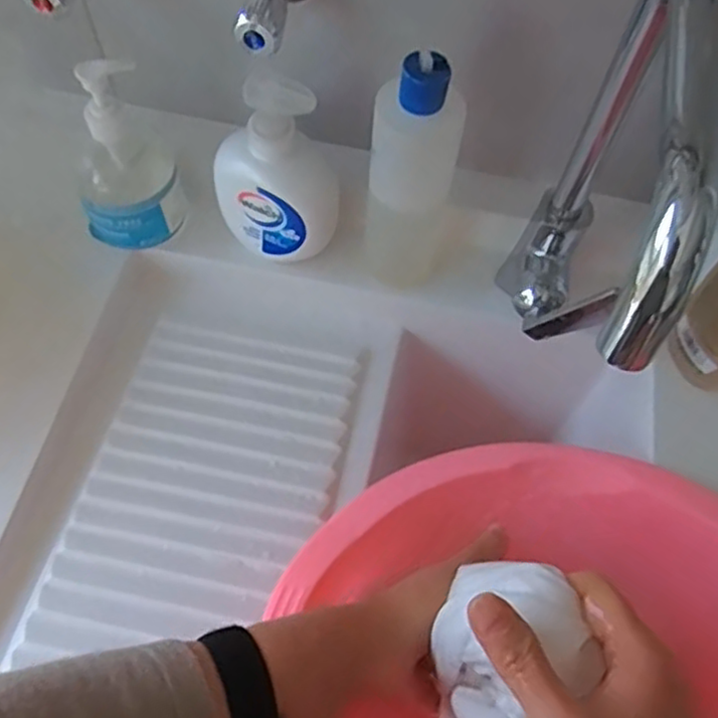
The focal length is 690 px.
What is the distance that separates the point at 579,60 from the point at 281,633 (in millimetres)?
463

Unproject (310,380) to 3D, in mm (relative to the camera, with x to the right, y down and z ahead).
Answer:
(-43, 19, 605)

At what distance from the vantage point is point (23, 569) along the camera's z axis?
508mm

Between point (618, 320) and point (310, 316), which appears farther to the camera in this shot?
point (310, 316)

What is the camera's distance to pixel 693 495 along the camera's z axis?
47.7 centimetres

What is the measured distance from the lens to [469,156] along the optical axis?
1.952 feet

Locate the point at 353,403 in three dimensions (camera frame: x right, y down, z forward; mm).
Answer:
(-5, 38, 591)

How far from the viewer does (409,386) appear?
0.778 meters

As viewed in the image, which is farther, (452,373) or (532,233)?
(452,373)

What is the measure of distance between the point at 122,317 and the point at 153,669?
0.366 m

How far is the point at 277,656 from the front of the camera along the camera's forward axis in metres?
0.336

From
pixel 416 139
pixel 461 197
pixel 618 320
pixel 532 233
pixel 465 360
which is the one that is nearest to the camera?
pixel 618 320

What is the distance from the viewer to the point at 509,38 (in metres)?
0.540

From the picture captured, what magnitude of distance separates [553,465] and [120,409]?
35.2cm

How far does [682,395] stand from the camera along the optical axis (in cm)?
57.0

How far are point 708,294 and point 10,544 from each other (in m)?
0.539

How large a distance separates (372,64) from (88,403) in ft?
1.180

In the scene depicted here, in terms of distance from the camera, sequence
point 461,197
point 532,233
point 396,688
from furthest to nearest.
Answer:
point 461,197 > point 532,233 > point 396,688

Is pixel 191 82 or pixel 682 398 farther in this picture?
pixel 191 82

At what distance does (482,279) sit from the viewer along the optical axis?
24.77 inches

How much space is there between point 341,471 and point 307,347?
126 mm

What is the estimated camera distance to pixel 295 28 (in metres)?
0.526

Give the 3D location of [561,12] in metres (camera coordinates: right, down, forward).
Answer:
(0.152, -0.261, 0.519)
